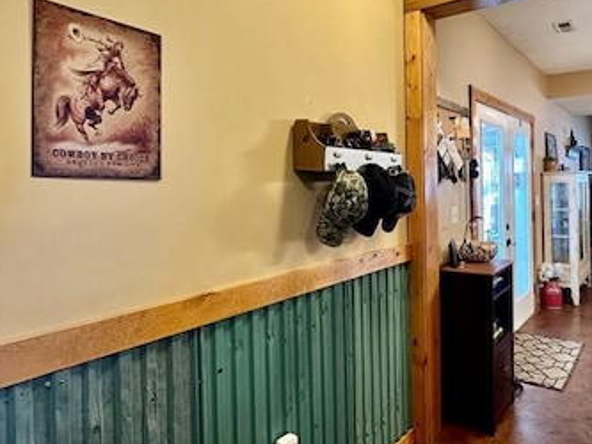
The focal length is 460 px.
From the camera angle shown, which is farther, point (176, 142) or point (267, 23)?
point (267, 23)

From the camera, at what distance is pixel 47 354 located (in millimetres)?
1131

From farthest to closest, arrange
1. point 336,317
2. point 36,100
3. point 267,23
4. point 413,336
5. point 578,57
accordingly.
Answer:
point 578,57
point 413,336
point 336,317
point 267,23
point 36,100

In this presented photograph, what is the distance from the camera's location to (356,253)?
211 centimetres

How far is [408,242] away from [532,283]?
3273 millimetres

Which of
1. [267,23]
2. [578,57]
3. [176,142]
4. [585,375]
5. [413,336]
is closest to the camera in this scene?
[176,142]

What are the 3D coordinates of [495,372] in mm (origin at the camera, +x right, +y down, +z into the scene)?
(1179, 868, 2653)

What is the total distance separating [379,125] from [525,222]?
3.28m

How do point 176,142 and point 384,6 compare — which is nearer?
point 176,142

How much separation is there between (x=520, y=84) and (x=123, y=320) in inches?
181

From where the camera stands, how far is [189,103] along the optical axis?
4.64ft

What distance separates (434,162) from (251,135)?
1.34 m

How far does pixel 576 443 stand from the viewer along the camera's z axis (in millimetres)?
2495

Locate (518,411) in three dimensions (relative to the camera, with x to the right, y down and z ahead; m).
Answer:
(1.43, 1.19, 2.88)

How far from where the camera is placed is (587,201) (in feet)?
19.9

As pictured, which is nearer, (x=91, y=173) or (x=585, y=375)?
(x=91, y=173)

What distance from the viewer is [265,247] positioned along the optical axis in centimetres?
169

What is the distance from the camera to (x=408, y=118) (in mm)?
2461

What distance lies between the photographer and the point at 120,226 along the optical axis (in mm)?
1270

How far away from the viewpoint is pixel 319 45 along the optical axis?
1.90 metres

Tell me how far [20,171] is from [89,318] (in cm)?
39

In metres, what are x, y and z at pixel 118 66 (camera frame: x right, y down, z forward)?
(-0.46, -0.41, 1.24)

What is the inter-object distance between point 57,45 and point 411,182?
1435 millimetres
